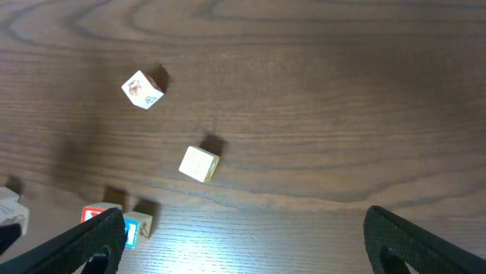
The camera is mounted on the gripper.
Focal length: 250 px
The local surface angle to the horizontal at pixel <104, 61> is 0 degrees.
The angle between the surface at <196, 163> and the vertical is 89 degrees.
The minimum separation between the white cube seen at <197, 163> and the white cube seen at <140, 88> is 3.0 inches.
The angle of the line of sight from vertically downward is 11 degrees.
